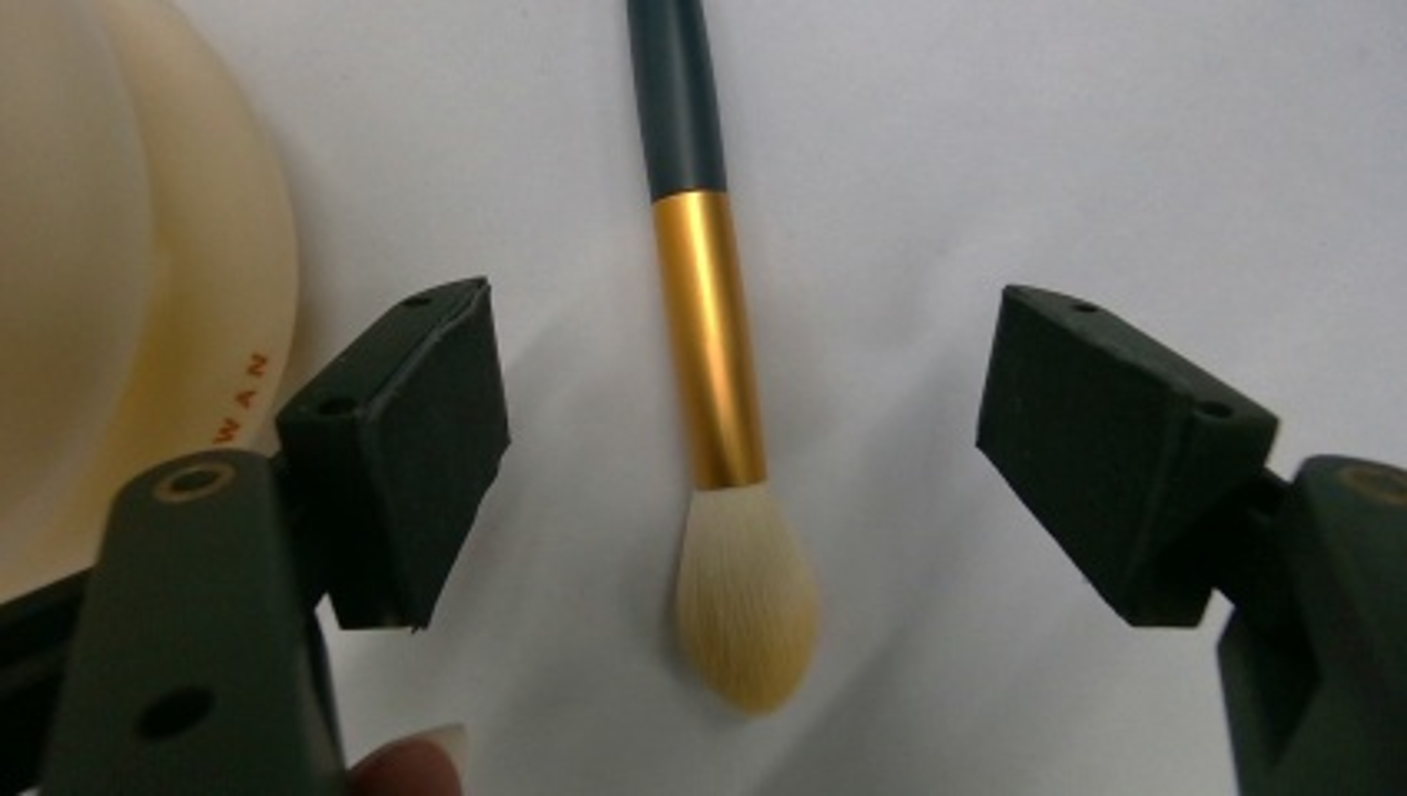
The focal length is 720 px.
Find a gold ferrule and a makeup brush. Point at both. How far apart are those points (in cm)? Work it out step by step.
Gold ferrule: at (705, 306), depth ~ 11.5 cm
Makeup brush: at (744, 601), depth ~ 10.9 cm
Offset across the image ~ 4.6 cm
Depth offset = 11.5 - 10.9 = 0.6 cm
Straight-line distance = sqrt(offset across the image**2 + depth offset**2) = sqrt(4.6**2 + 0.6**2) = 4.6 cm
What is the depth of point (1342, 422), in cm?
13.2
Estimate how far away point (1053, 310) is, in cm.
9.6
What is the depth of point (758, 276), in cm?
12.4
